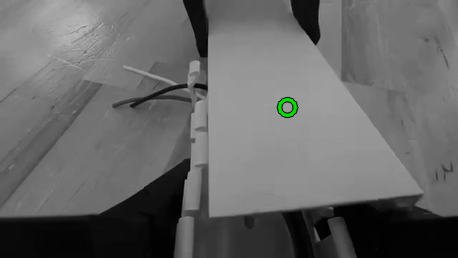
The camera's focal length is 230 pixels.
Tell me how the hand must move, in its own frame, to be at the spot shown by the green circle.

0.9 centimeters to the right, 3.6 centimeters up and 2.1 centimeters back from the fingertips.

